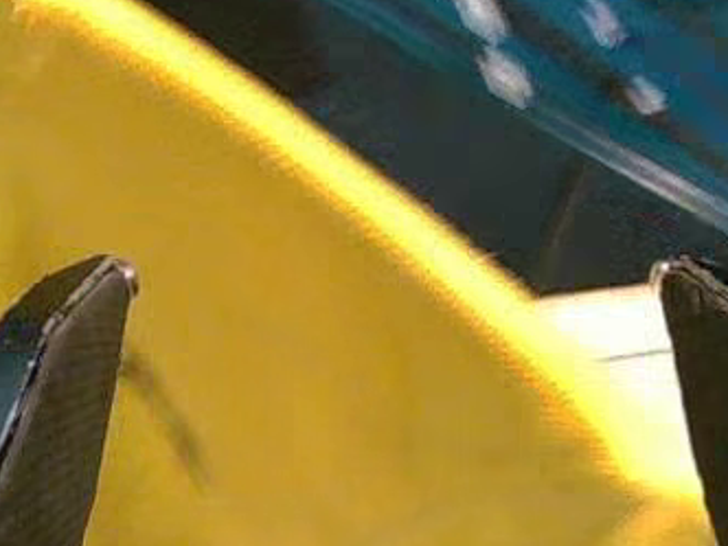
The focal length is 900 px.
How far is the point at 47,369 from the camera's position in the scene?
8.4cm

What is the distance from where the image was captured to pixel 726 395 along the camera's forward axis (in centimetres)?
9.6

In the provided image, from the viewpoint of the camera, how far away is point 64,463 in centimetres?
8.7

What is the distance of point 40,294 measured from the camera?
0.095 m

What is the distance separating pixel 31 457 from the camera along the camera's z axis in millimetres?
78

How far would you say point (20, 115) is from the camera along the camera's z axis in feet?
0.655

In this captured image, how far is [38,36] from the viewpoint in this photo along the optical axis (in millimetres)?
178

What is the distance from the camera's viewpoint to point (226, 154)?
0.174 metres
